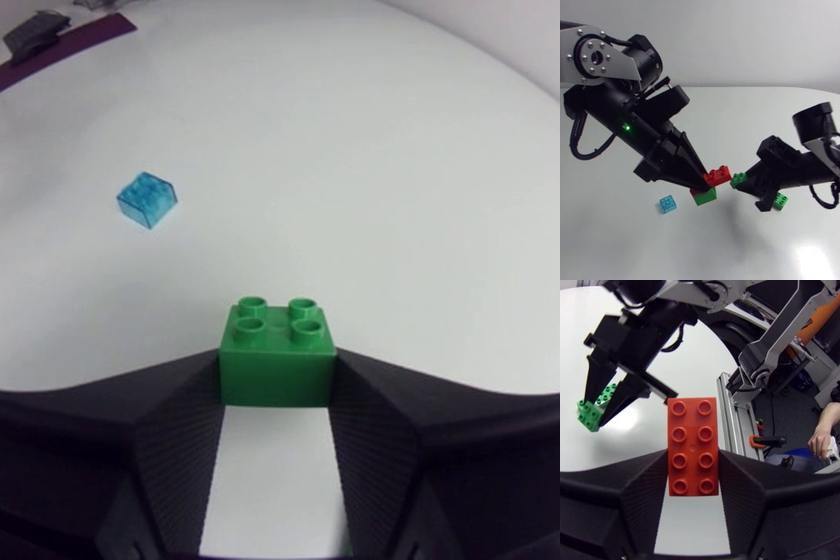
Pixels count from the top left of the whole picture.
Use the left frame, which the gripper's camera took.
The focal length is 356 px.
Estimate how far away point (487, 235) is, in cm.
24.1
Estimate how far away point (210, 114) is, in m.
0.33
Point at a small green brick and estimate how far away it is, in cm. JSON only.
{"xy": [282, 350], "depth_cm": 9.7}
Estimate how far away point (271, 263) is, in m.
0.23
